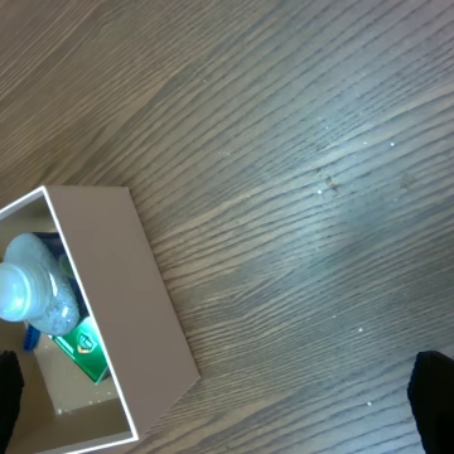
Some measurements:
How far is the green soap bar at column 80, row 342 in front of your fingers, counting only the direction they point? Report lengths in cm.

Around 22.4 cm.

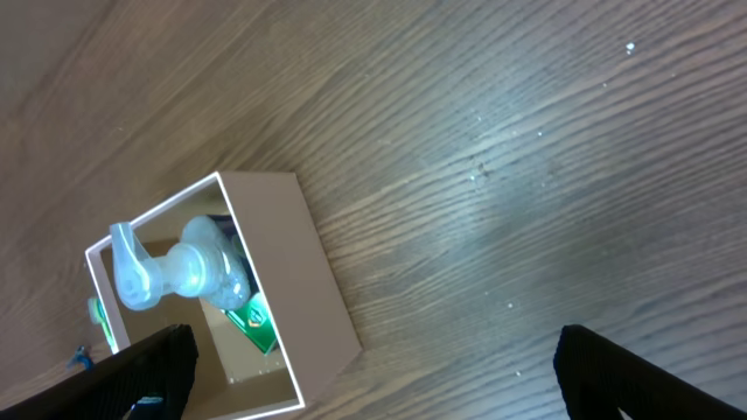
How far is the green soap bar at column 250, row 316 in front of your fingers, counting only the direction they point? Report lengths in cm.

Around 22.5 cm.

